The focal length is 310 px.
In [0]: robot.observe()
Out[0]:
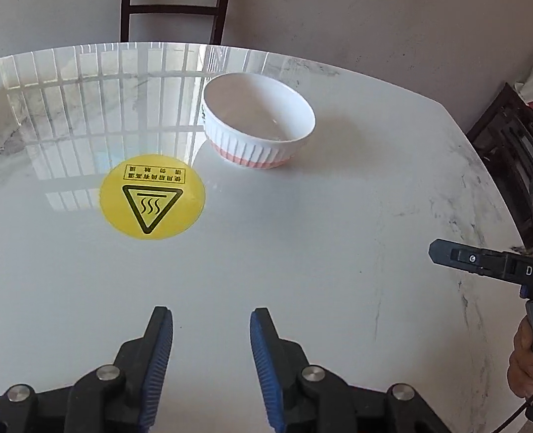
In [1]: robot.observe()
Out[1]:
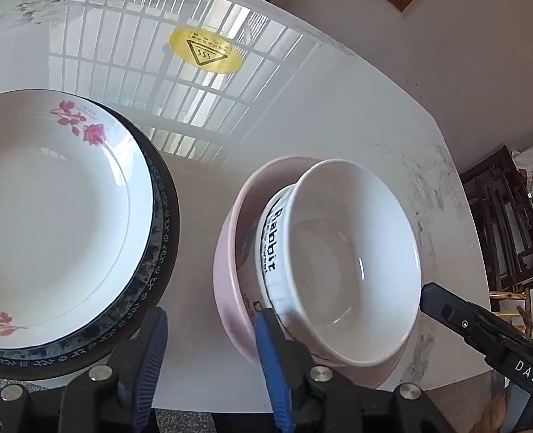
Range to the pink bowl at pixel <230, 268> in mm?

128

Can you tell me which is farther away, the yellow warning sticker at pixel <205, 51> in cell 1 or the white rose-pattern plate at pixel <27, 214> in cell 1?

yellow warning sticker

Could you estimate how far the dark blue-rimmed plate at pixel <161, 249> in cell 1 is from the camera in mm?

172

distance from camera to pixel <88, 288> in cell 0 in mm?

196

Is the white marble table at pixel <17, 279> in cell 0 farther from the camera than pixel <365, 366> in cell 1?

Yes.

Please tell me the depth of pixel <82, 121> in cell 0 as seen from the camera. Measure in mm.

284

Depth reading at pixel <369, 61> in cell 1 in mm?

1246

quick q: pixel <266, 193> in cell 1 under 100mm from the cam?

No.

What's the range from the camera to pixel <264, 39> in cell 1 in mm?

427

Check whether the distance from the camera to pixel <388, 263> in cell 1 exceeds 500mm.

No.

